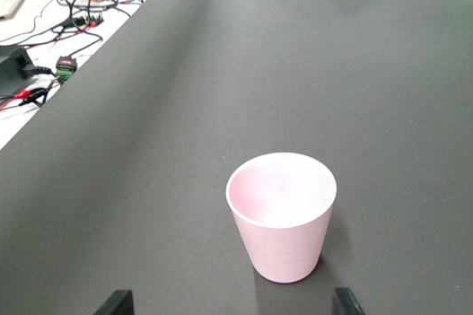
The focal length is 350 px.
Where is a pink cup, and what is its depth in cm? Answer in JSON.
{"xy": [281, 193], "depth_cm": 28.3}
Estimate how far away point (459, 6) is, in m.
0.72
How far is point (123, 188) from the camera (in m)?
0.38
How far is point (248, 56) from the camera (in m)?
0.63
